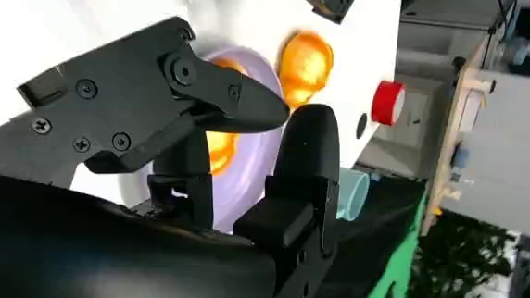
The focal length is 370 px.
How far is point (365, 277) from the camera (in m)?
0.967
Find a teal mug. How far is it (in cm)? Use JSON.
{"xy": [350, 196], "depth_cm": 51.8}
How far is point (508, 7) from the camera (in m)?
2.177
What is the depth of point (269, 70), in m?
0.371
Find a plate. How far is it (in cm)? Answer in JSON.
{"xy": [247, 152], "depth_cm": 41.2}
